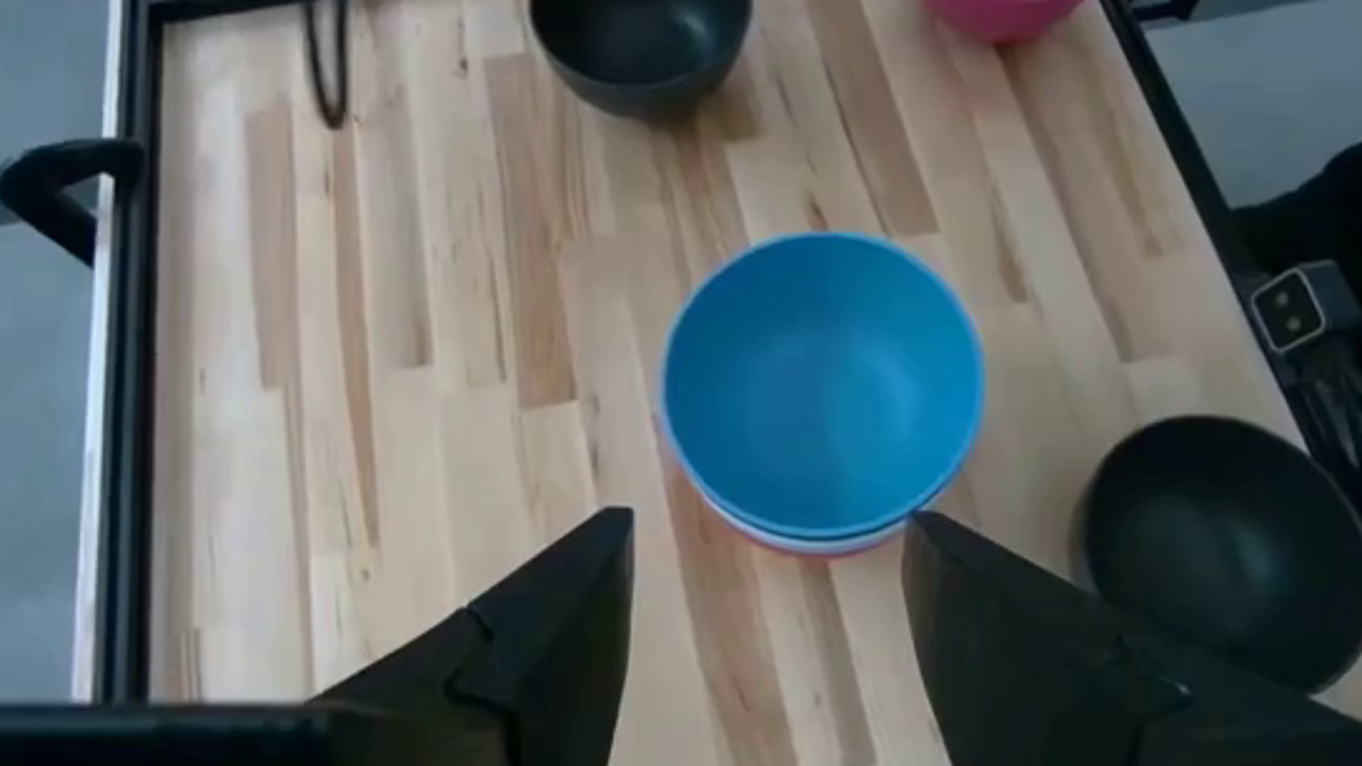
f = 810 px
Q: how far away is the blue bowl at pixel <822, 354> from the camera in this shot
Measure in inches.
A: The camera is 17 in from the blue bowl at pixel <822, 354>.
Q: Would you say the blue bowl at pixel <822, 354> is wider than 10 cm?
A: yes
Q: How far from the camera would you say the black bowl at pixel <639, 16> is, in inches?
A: It's roughly 24 in from the lens.
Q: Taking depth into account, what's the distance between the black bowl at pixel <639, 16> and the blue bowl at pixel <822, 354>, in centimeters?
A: Looks like 33 cm.
